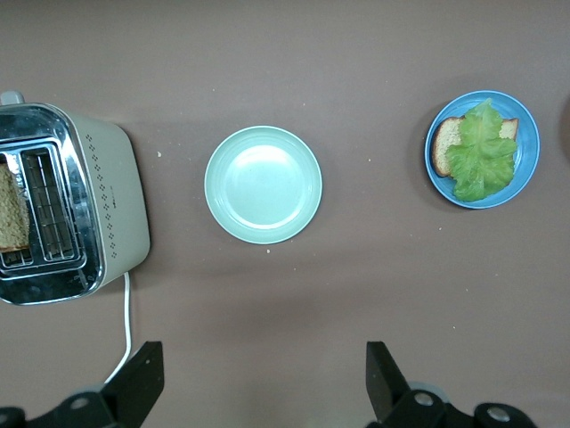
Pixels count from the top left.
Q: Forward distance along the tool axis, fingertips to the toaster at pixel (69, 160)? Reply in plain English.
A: Moving straight along its axis, the tool tip reaches the level of the toaster at pixel (69, 160) after 26.5 centimetres.
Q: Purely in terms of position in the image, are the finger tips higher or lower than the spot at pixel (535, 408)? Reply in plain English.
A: In the image, the finger tips appear higher than the spot at pixel (535, 408).
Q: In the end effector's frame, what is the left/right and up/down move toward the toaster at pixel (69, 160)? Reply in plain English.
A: To center the toaster at pixel (69, 160) on the tool axis, the gripper moves 25.7 centimetres left and 10.9 centimetres up.
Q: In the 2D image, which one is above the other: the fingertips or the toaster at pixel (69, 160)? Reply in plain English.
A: In the 2D image, the toaster at pixel (69, 160) is above the fingertips.
